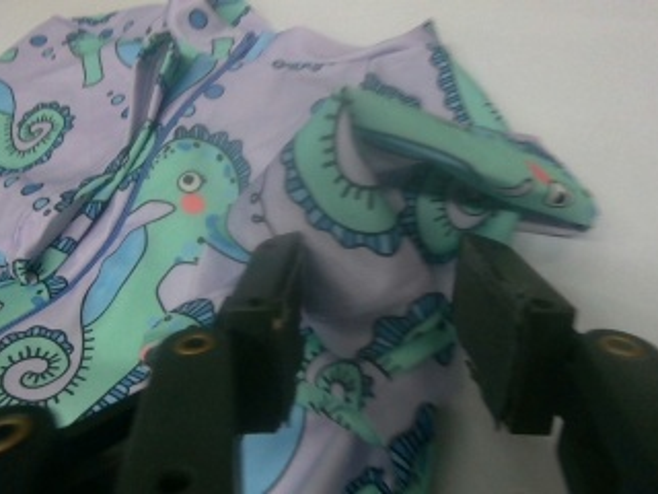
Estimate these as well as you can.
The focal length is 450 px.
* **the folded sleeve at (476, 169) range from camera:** 4.0 inches
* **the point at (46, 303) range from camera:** 6.0 inches
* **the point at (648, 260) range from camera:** 5.0 inches
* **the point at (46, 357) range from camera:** 5.4 inches
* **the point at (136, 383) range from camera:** 5.2 inches
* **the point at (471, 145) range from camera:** 4.2 inches
